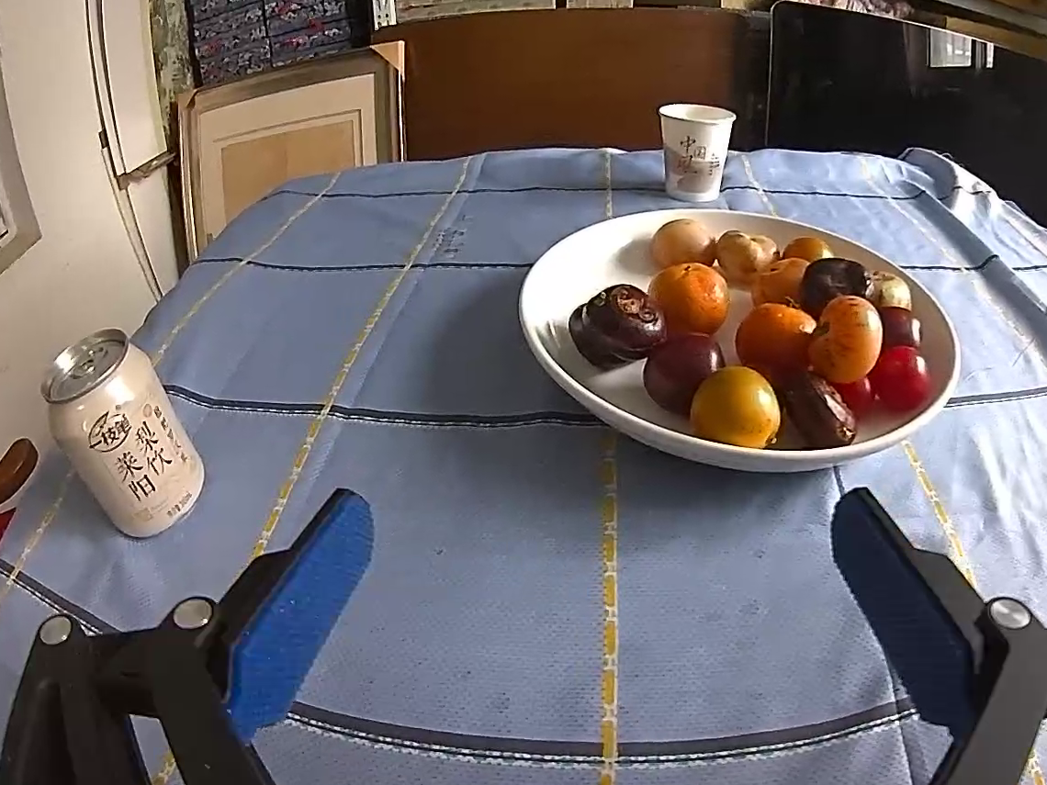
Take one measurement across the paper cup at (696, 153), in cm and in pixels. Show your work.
Actual size ≈ 5.9 cm
Edges: (663, 146), (724, 159)
Size in the image = √((724 - 663)² + (159 - 146)²) = 62 px
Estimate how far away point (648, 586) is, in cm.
20.8
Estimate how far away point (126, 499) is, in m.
0.19
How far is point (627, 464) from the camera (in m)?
0.26
